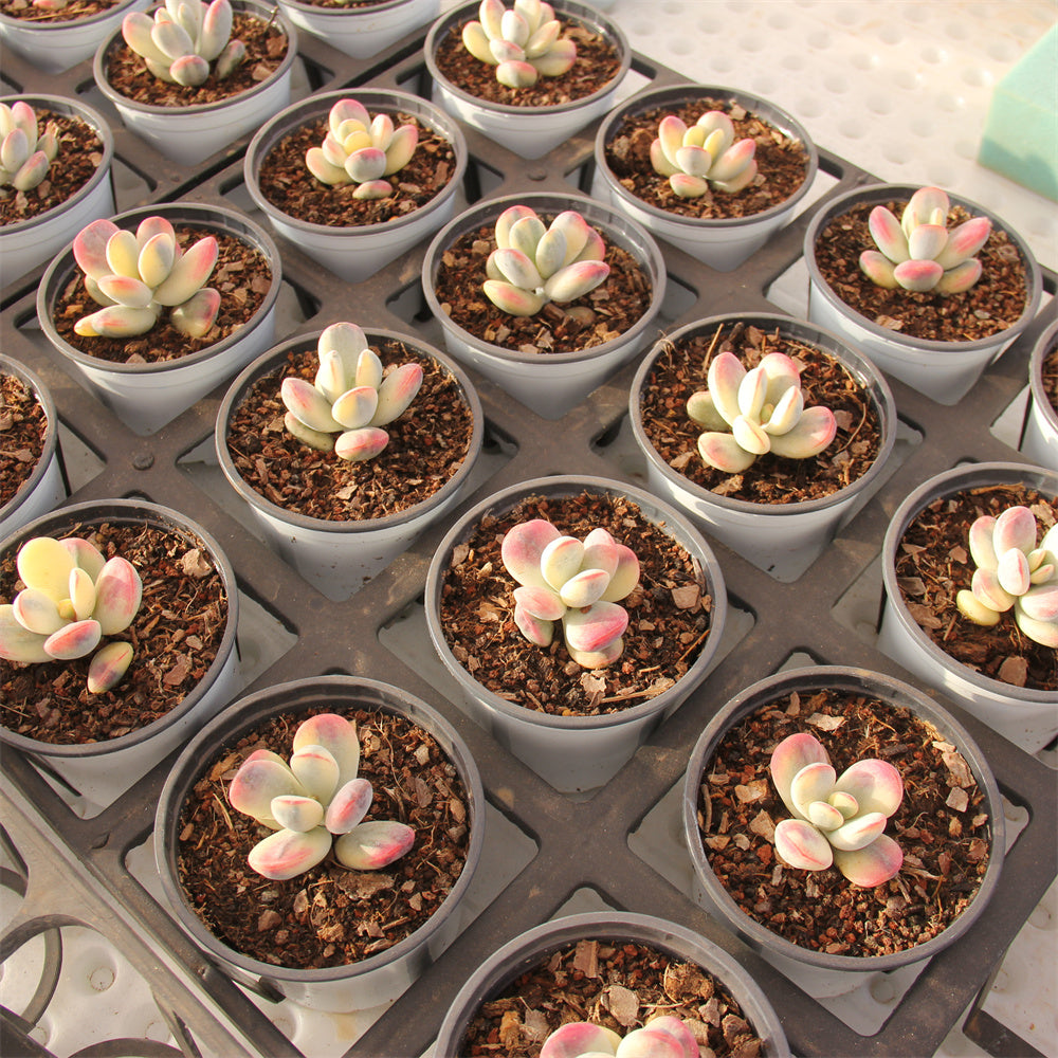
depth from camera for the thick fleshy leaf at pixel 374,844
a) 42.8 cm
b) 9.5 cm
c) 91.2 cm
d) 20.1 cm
a
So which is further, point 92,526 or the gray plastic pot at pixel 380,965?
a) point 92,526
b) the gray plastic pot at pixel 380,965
a
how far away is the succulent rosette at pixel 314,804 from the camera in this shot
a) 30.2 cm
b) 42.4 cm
b
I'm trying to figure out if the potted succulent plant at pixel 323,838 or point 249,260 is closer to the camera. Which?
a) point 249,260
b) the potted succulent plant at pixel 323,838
b
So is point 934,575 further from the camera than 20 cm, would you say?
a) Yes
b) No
a
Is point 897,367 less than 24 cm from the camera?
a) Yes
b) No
b
